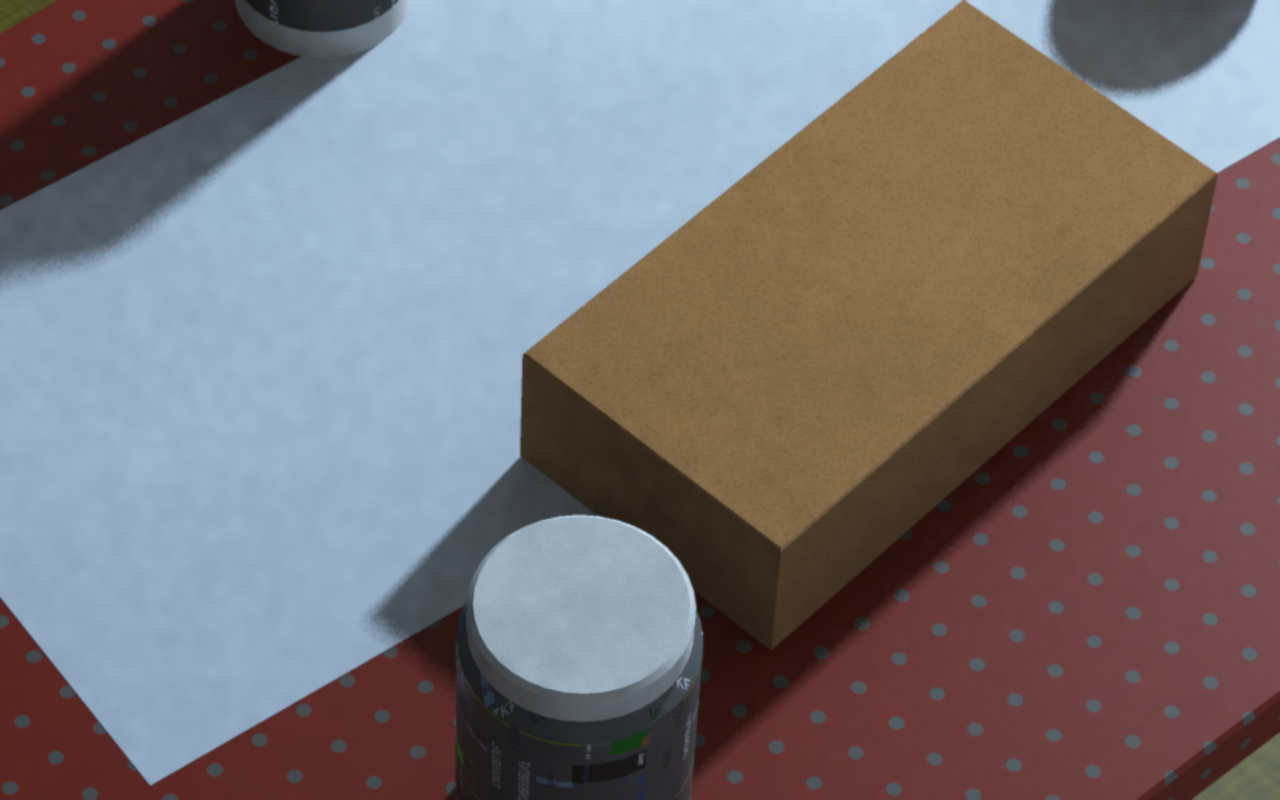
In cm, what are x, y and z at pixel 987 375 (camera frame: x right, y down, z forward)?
(12.3, -0.9, 165.9)

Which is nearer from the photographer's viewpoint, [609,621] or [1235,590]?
[609,621]

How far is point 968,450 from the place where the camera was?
1688 millimetres

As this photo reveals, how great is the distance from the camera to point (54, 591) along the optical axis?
165.9cm

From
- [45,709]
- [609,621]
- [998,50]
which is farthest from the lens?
[998,50]

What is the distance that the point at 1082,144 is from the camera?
1725 millimetres

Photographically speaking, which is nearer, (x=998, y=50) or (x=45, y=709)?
(x=45, y=709)

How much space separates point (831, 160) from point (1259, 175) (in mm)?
188

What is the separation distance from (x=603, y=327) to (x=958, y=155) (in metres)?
0.155

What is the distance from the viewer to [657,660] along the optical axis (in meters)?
1.496

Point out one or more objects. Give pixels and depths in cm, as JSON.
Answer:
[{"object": "jar", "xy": [577, 667], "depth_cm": 149.3}]

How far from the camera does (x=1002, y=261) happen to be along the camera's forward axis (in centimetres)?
168.9

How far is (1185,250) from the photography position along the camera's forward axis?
1740 mm

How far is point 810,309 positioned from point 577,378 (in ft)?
0.294

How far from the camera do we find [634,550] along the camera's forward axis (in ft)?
4.995

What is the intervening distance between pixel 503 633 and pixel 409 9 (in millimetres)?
409

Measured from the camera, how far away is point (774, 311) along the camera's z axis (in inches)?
65.78

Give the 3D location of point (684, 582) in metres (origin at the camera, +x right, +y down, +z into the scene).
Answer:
(0.014, 0.059, 1.515)
